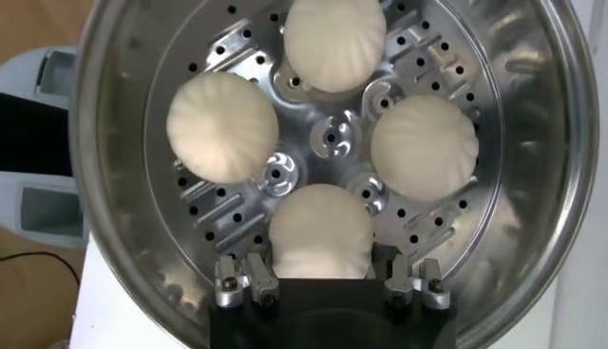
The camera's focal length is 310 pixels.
How far from the camera would you say the spot at <450, 66> is, in inches? Say it as you would aloud.
Ten inches
Of the two, the spot at <355, 137> and the spot at <32, 83>, which one is farther back?
The spot at <32, 83>
How far is the spot at <405, 233> from me, looking through this camera, in inches? Say it as you would aloud.
Ten inches
What's the range from the camera to the spot at <511, 53>, in inches? Say it as you would aloud.
Nine inches
Estimate how far the spot at <301, 48> lies from the spot at <450, 66> in the physical scene. (in inches) Say it as you would aloud.
Five inches
